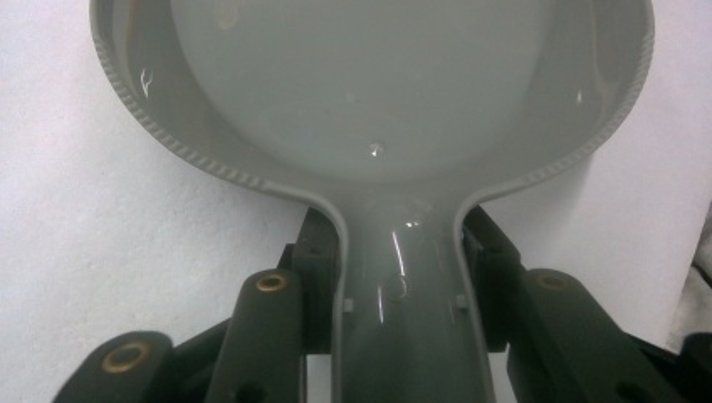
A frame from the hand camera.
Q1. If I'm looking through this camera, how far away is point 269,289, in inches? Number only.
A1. 2.6

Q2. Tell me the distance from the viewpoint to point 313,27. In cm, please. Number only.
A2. 13.1

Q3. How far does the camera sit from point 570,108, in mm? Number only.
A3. 114

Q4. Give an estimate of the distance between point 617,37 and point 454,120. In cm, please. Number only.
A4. 7.3

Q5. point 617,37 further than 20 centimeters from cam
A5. no

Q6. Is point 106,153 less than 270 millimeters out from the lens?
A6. yes

